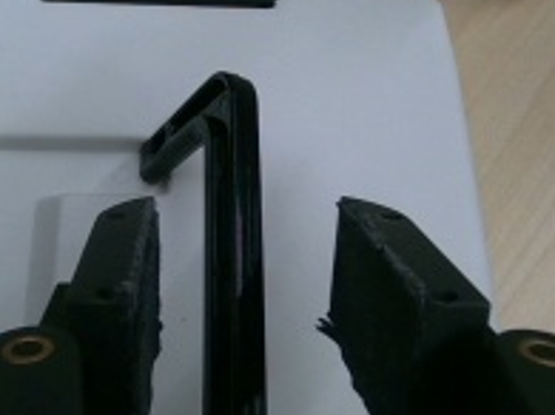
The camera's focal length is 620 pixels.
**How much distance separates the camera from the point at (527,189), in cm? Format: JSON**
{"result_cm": 20.8}

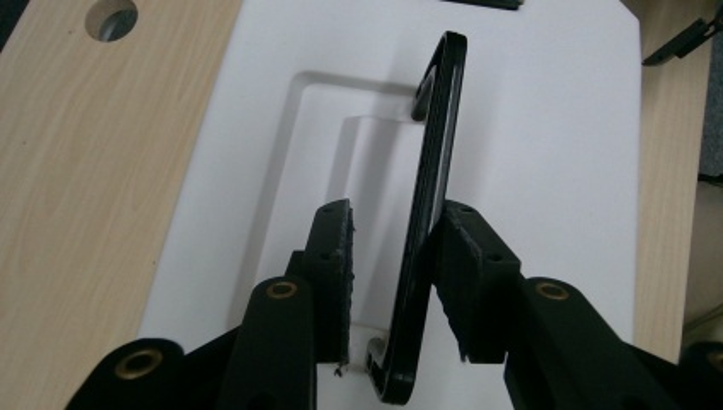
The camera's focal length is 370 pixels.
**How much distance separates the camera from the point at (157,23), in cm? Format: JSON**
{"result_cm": 34.1}

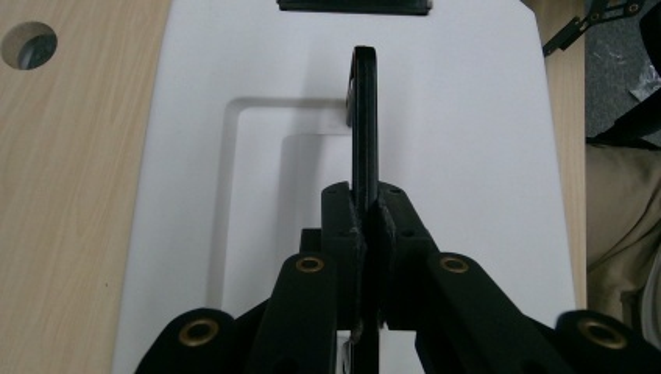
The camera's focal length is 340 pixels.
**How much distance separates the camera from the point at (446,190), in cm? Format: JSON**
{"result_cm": 15.6}

